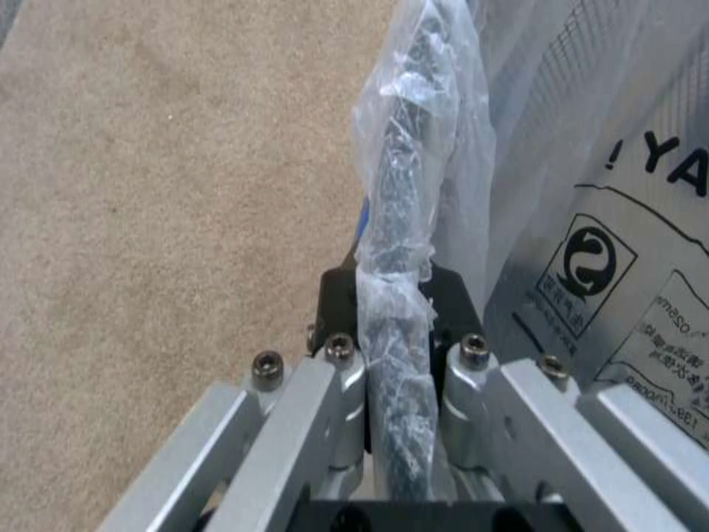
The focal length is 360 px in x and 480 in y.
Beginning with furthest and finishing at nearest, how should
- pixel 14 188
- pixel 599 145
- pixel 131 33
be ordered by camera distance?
1. pixel 131 33
2. pixel 14 188
3. pixel 599 145

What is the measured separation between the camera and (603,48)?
0.162m

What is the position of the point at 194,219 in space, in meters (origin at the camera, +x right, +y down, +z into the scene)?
(-0.165, -0.038, 0.365)

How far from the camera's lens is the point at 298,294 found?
0.339 metres

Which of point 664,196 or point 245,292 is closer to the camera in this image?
point 664,196

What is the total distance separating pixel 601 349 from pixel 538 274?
0.152 feet

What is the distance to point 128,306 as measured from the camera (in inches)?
13.45

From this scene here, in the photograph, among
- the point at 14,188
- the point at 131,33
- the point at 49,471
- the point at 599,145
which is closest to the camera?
the point at 599,145

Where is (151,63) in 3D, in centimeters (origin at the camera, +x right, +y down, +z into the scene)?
(-24.8, -18.6, 43.0)

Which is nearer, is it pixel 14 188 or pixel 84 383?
pixel 84 383

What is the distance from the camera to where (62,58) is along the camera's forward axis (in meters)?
0.442

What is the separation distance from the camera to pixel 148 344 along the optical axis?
1.082 ft

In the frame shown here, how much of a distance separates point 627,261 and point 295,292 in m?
0.250

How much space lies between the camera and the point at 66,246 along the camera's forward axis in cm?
36.3

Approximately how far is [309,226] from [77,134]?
11.32 inches

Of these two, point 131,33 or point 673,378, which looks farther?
point 131,33

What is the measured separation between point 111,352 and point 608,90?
1.309 feet

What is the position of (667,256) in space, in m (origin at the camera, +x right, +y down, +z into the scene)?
(0.154, -0.005, 0.179)

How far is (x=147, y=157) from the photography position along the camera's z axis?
0.391m

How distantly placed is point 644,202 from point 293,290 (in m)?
0.261

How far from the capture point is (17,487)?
29.8 cm

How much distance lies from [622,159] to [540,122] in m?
0.042

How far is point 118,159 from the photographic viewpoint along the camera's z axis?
0.392 meters
